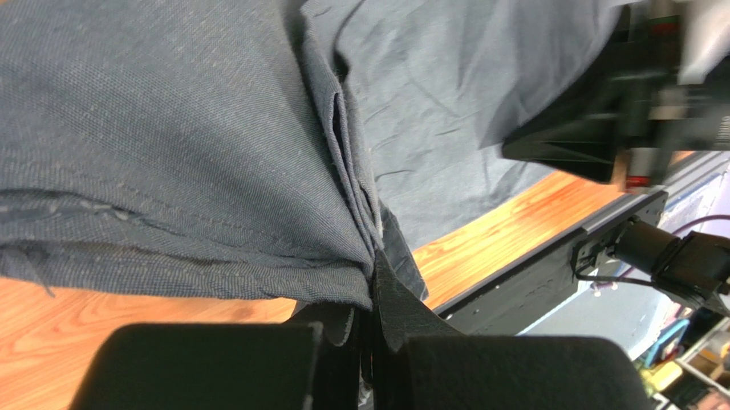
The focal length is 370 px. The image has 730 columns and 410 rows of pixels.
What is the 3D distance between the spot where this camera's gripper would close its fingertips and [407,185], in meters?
0.144

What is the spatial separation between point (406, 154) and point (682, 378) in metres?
4.553

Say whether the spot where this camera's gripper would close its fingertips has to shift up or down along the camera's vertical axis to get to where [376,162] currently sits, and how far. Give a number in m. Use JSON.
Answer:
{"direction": "up", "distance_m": 0.051}

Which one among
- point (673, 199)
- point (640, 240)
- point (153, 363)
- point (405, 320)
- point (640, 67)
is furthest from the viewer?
point (673, 199)

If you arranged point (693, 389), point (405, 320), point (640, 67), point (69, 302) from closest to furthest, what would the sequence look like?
point (405, 320) < point (640, 67) < point (69, 302) < point (693, 389)

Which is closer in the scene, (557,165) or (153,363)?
(153,363)

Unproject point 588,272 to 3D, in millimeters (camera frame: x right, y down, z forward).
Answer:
(311, 91, 524)

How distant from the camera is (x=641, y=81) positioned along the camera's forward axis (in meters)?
0.181

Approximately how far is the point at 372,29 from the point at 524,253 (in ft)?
1.070

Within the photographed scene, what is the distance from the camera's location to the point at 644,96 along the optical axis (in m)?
0.185

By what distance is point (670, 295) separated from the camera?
0.460 m

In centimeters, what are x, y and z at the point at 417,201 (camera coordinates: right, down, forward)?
(3.8, -0.5, 29.8)

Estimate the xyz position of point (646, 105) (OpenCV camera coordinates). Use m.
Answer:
(0.142, -0.053, 0.189)

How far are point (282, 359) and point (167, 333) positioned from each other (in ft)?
0.035

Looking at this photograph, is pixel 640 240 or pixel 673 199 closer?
pixel 640 240

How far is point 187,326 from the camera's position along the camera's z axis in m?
0.033

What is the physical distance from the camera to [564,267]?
49.6 centimetres

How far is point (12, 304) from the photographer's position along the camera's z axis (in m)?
0.199

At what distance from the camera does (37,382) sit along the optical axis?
0.733ft

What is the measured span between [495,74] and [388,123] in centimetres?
9.1

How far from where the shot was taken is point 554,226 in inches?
17.48

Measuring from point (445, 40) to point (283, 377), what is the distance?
253mm

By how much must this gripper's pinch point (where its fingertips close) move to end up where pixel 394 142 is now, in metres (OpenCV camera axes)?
(0.018, -0.066, 0.114)

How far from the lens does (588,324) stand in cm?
63.9

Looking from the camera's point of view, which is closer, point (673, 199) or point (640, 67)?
point (640, 67)

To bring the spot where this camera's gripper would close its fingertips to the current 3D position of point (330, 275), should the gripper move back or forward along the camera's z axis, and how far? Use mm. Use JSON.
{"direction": "back", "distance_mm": 39}

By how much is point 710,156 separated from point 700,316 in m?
4.186
